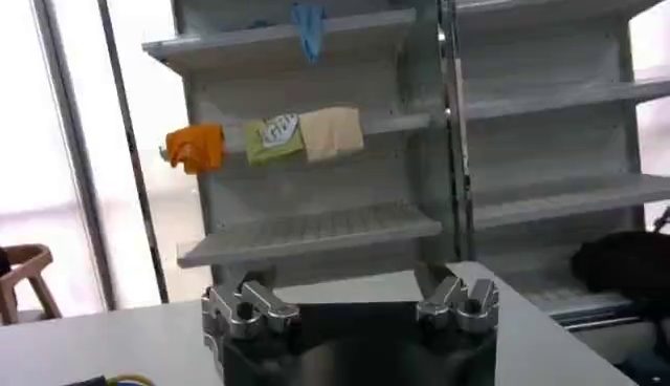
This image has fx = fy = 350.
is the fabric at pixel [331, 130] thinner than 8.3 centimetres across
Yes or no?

No.

